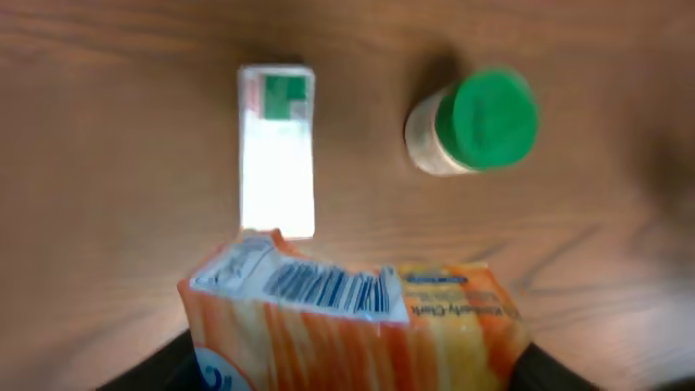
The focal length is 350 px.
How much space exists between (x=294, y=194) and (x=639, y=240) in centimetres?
36.1

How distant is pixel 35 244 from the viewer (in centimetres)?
23.5

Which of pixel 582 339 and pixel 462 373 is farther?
pixel 582 339

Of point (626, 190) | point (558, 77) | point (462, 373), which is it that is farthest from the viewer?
point (626, 190)

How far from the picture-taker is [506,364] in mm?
66

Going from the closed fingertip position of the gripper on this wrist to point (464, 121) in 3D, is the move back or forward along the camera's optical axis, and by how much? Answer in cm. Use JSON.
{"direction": "forward", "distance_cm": 11.9}

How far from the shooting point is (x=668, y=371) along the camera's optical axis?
378mm

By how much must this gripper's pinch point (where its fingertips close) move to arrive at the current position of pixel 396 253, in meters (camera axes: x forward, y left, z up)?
(0.203, -0.041, -0.015)

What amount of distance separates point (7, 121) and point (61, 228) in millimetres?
77

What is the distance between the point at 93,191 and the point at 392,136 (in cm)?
22.5

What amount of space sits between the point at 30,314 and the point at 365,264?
235 millimetres

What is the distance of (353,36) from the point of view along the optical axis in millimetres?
285

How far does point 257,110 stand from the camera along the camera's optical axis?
24.6 cm

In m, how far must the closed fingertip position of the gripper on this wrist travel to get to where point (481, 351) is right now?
0.039

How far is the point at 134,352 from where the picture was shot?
25.0 centimetres

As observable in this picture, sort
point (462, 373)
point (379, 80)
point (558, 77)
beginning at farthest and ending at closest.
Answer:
point (558, 77) → point (379, 80) → point (462, 373)

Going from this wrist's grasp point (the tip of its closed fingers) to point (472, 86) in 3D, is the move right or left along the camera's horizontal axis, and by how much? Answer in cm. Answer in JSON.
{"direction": "right", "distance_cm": 7.6}

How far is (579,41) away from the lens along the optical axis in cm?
33.8

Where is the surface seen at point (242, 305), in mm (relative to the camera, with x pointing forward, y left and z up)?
(70, 21, -22)

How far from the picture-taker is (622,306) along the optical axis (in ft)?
1.182

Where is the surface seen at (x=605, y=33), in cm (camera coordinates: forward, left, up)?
(34.5, -25.3, 16.1)

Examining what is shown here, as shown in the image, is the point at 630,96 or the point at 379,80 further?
the point at 630,96

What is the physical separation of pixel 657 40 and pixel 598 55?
7.8 centimetres

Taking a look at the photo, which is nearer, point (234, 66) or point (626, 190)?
point (234, 66)

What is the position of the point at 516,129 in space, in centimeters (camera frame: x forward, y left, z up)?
(22.3, -10.6, 4.2)

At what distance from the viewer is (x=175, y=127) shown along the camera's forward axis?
0.255 m

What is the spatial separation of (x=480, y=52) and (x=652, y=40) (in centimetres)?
20.2
